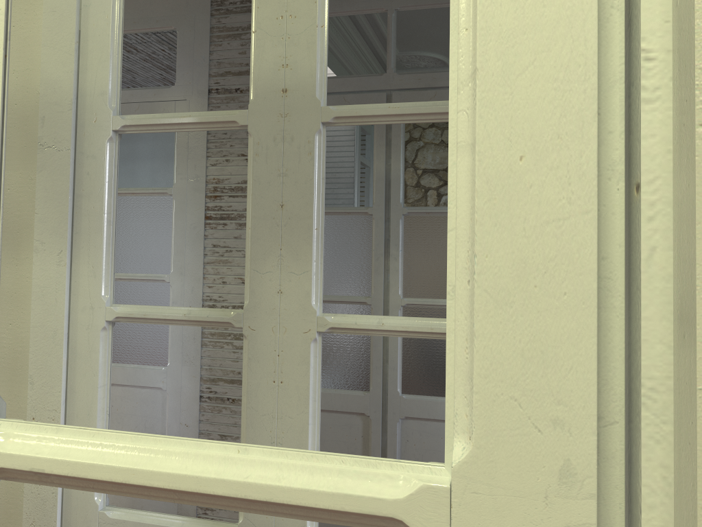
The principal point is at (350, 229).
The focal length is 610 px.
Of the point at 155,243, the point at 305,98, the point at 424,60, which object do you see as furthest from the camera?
the point at 155,243

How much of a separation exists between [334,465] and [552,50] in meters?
0.27

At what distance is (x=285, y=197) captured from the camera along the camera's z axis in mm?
1286

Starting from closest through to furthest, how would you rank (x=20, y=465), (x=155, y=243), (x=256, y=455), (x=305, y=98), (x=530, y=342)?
1. (x=530, y=342)
2. (x=256, y=455)
3. (x=20, y=465)
4. (x=305, y=98)
5. (x=155, y=243)

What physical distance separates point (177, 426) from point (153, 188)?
3.91 feet

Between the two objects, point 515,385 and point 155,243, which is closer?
point 515,385

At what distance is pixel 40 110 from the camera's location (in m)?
1.44

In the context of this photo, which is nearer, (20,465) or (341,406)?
(20,465)

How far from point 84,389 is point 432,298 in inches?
64.9

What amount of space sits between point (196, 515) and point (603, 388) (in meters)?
3.04

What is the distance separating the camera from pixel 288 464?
1.23 ft

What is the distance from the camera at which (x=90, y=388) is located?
4.54 ft

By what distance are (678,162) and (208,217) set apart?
283 cm

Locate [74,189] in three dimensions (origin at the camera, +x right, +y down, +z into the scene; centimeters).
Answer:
(-65, -9, 142)

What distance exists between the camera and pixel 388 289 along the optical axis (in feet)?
9.11

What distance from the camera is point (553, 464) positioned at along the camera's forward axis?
328 mm

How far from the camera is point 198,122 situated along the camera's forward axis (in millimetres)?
1346

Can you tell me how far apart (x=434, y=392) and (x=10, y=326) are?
1790mm

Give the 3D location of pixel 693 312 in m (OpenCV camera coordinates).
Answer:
(0.16, 0.04, 0.28)

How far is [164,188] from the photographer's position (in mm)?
3076

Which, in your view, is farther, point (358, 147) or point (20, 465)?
point (358, 147)

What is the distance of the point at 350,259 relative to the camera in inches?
111

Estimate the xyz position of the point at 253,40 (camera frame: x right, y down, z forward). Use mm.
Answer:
(-214, -413, 1330)
